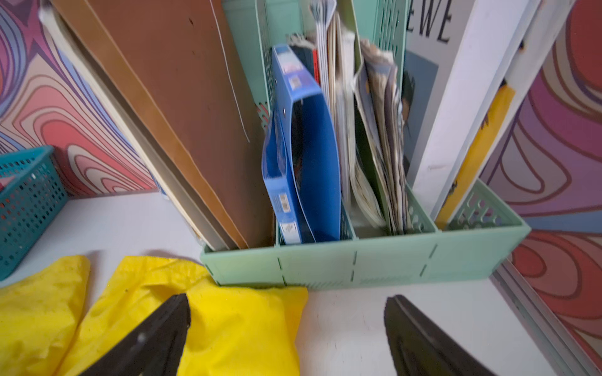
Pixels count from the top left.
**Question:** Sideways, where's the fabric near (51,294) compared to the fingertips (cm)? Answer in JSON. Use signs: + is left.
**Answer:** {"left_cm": 32.3}

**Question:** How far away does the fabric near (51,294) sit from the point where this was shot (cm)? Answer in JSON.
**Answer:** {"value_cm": 27.8}

